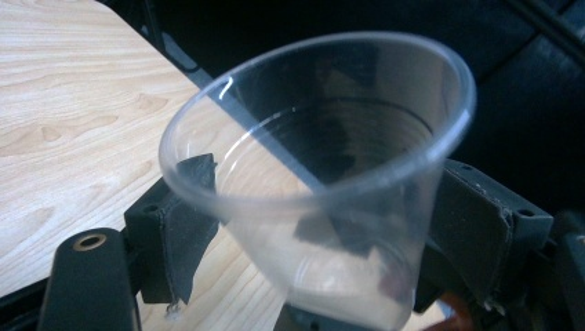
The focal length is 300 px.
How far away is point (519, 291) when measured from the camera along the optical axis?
7.0cm

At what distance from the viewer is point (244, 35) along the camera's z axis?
117.0 centimetres

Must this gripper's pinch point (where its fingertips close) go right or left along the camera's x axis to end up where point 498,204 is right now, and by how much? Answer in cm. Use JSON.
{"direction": "right", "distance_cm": 3.7}

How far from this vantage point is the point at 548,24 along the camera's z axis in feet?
2.575

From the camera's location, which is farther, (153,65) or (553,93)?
(553,93)

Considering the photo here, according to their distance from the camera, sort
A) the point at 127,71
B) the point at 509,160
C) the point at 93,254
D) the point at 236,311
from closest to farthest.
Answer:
the point at 93,254, the point at 236,311, the point at 127,71, the point at 509,160

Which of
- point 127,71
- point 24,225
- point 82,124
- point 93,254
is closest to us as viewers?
point 93,254

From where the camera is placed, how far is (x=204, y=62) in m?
1.314

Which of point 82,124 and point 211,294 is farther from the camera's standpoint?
point 82,124

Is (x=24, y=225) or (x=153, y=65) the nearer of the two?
(x=24, y=225)

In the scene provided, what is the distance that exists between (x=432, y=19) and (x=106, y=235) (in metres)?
1.045

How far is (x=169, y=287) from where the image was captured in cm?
7.0

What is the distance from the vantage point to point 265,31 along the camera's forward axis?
1.125 metres

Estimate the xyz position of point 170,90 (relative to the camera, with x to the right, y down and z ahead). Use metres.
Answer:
(-0.144, -0.089, 0.352)

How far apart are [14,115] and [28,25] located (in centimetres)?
13.1

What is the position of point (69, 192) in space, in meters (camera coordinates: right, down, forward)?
(-0.157, 0.019, 0.209)

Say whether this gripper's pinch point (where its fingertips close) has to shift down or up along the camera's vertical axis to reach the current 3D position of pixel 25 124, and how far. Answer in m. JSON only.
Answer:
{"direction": "up", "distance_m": 0.039}

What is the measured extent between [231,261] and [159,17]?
4.624 ft

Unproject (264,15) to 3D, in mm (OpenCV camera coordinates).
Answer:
(-105, -556, 1105)

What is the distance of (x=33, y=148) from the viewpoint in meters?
0.216

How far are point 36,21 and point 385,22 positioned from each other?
901 mm

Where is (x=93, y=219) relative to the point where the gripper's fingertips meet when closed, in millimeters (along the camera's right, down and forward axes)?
(-148, 30, 93)

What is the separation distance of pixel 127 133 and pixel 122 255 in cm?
24.8

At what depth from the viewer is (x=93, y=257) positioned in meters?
0.060

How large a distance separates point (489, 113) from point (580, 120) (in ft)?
0.726

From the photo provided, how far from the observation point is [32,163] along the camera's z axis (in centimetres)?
20.9

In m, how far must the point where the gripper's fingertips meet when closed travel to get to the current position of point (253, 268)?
0.166
